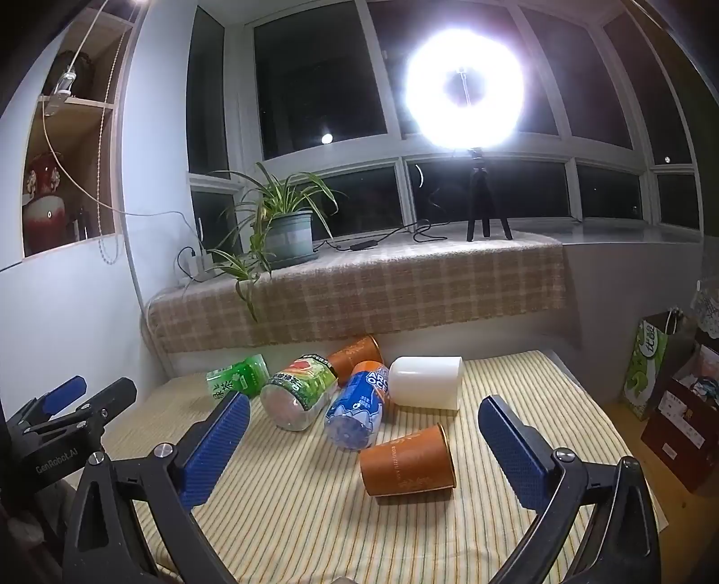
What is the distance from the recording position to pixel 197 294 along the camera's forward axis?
52.4cm

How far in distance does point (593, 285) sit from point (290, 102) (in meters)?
1.416

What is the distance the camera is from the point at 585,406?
28.0 cm

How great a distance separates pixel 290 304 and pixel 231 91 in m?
1.302

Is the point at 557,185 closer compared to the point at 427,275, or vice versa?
the point at 427,275

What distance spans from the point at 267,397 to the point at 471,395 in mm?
299

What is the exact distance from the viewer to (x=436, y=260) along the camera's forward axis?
454 mm

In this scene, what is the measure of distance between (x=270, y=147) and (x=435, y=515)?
1.445 m

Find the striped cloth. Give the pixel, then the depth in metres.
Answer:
[315,517], 0.228 metres

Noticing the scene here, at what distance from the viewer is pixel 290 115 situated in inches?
41.69

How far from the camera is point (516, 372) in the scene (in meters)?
0.409

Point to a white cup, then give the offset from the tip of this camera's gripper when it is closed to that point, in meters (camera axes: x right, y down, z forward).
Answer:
(427,382), offset (0.086, 0.057, 0.221)

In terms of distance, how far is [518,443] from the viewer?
0.072 m

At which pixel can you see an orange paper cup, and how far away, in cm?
[407, 461], 22.6 cm

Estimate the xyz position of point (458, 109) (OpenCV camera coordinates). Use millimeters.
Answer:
(208, -434, 450)

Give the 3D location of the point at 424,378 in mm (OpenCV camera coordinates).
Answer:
(84, 88, 353)

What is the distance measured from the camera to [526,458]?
2.58 inches

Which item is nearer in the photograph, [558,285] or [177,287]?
[558,285]

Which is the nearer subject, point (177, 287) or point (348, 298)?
point (348, 298)

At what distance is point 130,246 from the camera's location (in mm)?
507
